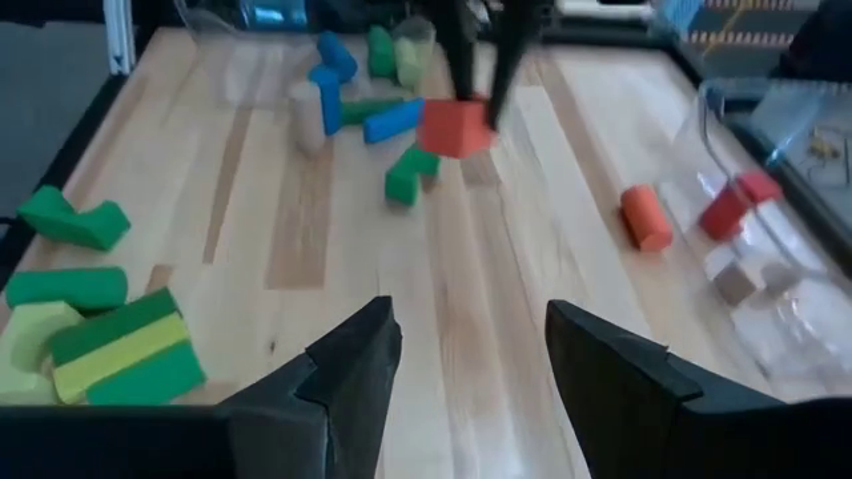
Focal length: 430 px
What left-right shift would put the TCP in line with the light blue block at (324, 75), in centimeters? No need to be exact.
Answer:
12 cm left.
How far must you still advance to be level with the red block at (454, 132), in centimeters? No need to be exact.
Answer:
14 cm.
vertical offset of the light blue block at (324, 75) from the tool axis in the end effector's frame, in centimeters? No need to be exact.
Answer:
6 cm up.
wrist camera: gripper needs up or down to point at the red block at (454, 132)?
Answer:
Up.
